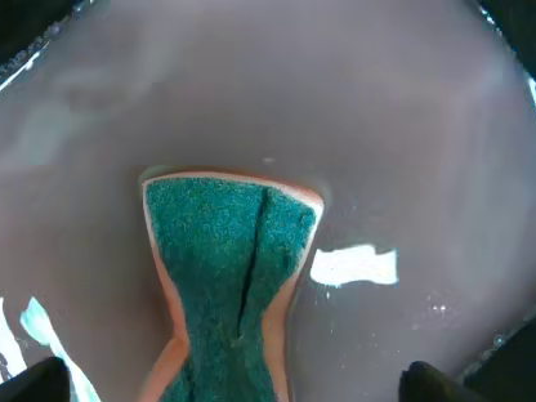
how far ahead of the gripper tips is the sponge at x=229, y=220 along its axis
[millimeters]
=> Roughly 31 mm ahead of the tips.
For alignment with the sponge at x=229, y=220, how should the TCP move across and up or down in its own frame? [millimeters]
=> The gripper should go 1 mm to the left and 26 mm up.
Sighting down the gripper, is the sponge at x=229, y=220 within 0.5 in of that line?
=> No
